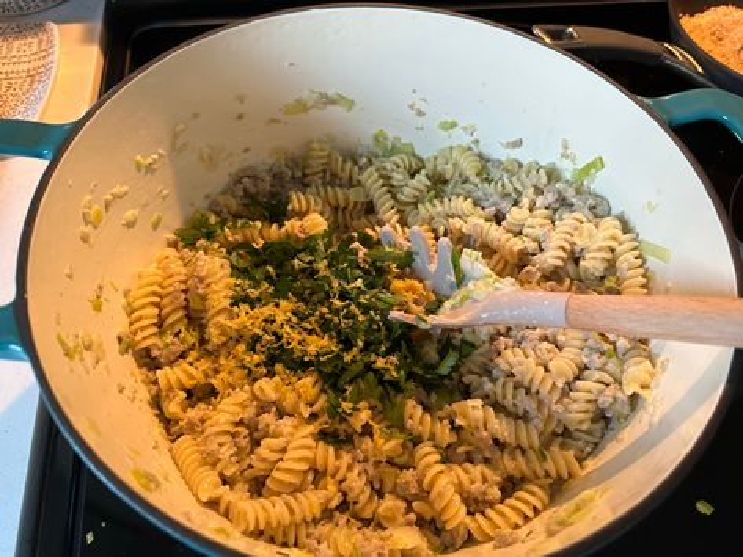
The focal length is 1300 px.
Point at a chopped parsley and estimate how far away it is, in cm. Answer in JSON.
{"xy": [332, 317], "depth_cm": 56.1}
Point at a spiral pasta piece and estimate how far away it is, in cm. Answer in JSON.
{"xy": [274, 509], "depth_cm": 51.1}
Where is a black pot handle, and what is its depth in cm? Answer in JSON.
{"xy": [621, 49], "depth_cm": 63.2}
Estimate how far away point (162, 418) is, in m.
0.556
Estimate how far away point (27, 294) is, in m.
0.501
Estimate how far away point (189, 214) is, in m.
0.630
